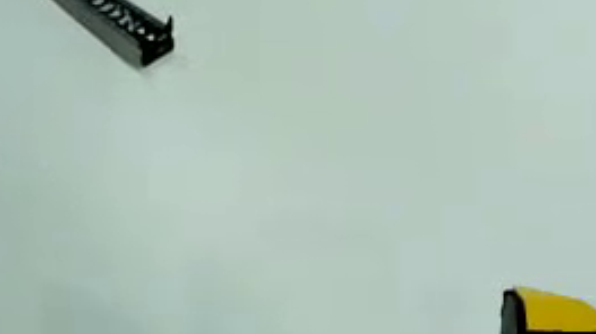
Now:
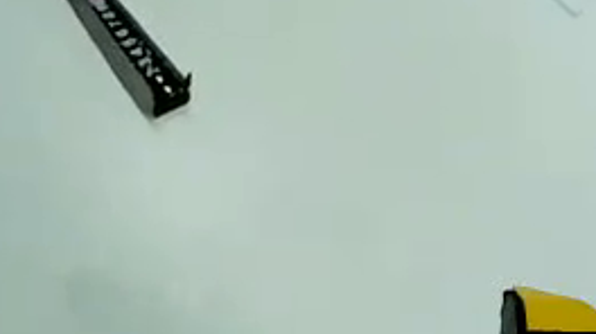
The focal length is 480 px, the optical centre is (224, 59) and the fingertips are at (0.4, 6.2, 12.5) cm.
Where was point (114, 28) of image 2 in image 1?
out of view
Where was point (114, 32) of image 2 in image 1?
[90, 2]
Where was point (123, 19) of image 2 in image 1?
out of view
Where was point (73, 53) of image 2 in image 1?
[50, 29]
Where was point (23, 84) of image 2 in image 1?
[7, 64]
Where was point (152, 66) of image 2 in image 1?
[132, 22]
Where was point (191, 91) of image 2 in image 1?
[174, 37]
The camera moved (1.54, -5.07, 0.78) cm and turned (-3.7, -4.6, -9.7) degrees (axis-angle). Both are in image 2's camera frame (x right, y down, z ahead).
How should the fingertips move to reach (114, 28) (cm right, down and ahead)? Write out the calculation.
In image 1: out of view, so can't triangulate
Depth by eye ~ 30.0 cm
Right of the camera ~ -7.1 cm
Down from the camera ~ -2.0 cm
Offset = (right, down, depth) - fingertips = (-7.1, -2.0, 30.0) - (0.4, 6.2, 12.5) = (-7.5, -8.2, 17.5) cm
Between the fingers? no
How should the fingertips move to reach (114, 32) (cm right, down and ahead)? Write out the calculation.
In image 1: (90, 2)
Lens distortion: small
With the camera's turn undone = (90, 2) rotated by (3.7, 4.6, 9.7) degrees = (143, -47)
Shift in y = -47 - 32 = -79 px
Pixels from centre = -47 - 59 = -106 px
Depth = (focal length * move down - pixels from centre * move ahead) / shift = (480 * (-5.07) - (-106) * 0.78) / (-79) = (-2433.6 - (-82.68)) / (-79) = -2350.92 / (-79) = 29.8 cm
Right of the camera ~ -7.0 cm
Down from the camera ~ -1.7 cm
Offset = (right, down, depth) - fingertips = (-7.0, -1.7, 29.8) - (0.4, 6.2, 12.5) = (-7.4, -7.9, 17.3) cm
Between the fingers? no
